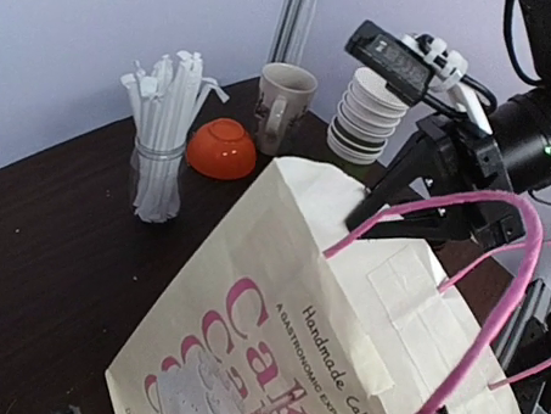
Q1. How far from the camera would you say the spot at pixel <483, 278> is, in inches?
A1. 25.2 in

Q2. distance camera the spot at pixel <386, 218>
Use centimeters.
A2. 26.7 cm

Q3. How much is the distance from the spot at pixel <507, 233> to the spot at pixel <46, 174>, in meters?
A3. 0.585 m

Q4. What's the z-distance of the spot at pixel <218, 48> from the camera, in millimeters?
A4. 754 mm

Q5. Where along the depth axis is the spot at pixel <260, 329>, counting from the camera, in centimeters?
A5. 20.1 cm

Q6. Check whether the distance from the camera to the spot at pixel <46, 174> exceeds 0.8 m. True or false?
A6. False

